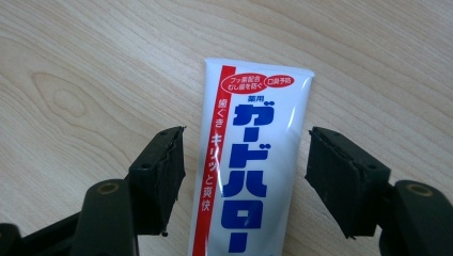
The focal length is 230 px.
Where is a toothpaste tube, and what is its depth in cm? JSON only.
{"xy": [255, 93], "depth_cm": 12.1}
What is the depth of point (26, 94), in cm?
14.6
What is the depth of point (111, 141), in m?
0.14
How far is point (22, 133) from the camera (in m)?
0.14
